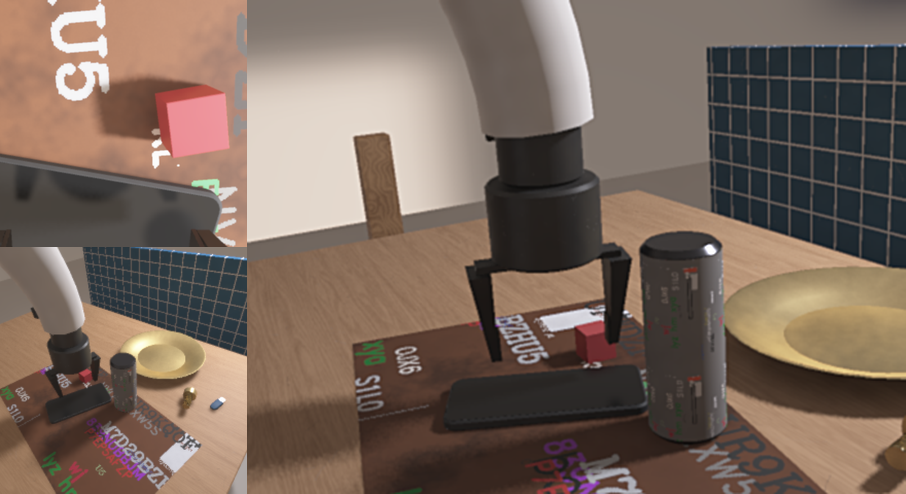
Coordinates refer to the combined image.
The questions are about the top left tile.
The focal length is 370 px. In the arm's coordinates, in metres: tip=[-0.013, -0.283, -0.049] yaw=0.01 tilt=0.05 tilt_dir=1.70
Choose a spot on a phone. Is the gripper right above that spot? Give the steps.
Phone: at (66, 212)
Going straight down, the gripper lands at: (98, 213)
Gap right in the picture ≈ -0.018 m
Gap up in the picture ≈ 0.000 m
Picture right, in the arm's axes = (cos(yaw), sin(yaw)) = (cos(0.01), sin(0.01)) = (1.000, 0.010)
Picture up, in the arm's axes = (-sin(yaw), cos(yaw)) = (-0.010, 1.000)
Move = gap right × picture right + gap up × picture up = -0.018 × (1.000, 0.010) + 0.000 × (-0.010, 1.000) = (-0.018, 0.000) m
Target = tip + move = (-0.013, -0.283) + (-0.018, 0.000) = (-0.031, -0.283) m
Length of the move = √((-0.018)² + 0.000²) = 0.018 m
Lined up (within 0.02 m)? 0.018 < 0.02, so yes
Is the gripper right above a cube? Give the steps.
Cube: at (192, 120)
Going straight down, the gripper lands at: (98, 213)
Gap right in the picture ≈ 0.040 m
Gap up in the picture ≈ 0.055 m
Picture right, in the arm's axes = (cos(yaw), sin(yaw)) = (cos(0.01), sin(0.01)) = (1.000, 0.010)
Picture up, in the arm's axes = (-sin(yaw), cos(yaw)) = (-0.010, 1.000)
Move = gap right × picture right + gap up × picture up = 0.040 × (1.000, 0.010) + 0.055 × (-0.010, 1.000) = (0.039, 0.055) m
Target = tip + move = (-0.013, -0.283) + (0.039, 0.055) = (0.026, -0.228) m
Length of the move = √(0.039² + 0.055²) = 0.067 m
Lined up (within 0.02 m)? 0.067 ≥ 0.02, so no
